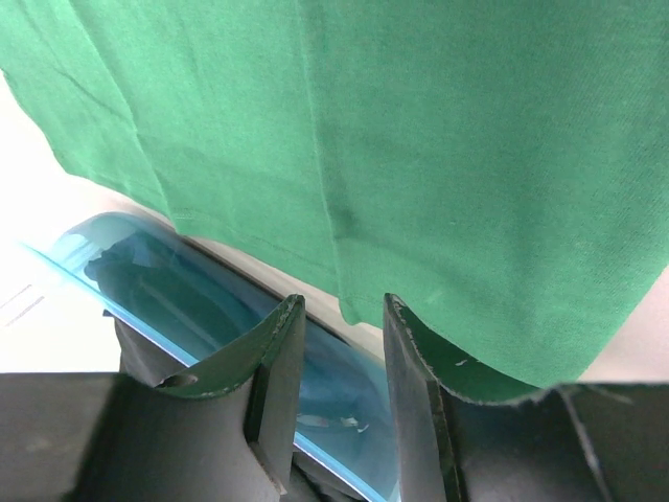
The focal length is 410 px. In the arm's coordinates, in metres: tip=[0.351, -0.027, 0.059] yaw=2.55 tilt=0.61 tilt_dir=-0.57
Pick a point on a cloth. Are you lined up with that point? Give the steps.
Cloth: at (461, 157)
Spot straight below the gripper: (393, 241)
Offset right in the picture ≈ 0.018 m
Offset up in the picture ≈ 0.050 m
Picture right, in the arm's axes = (cos(yaw), sin(yaw)) = (cos(2.55), sin(2.55)) = (-0.830, 0.558)
Picture up, in the arm's axes = (-sin(yaw), cos(yaw)) = (-0.558, -0.830)
Move = offset right × picture right + offset up × picture up = 0.018 × (-0.830, 0.558) + 0.050 × (-0.558, -0.830) = (-0.043, -0.031) m
Target = tip + move = (0.351, -0.027) + (-0.043, -0.031) = (0.308, -0.058) m
Distance to move = √((-0.043)² + (-0.031)²) = 0.053 m
Lined up (within 0.02 m)? 0.053 ≥ 0.02, so no
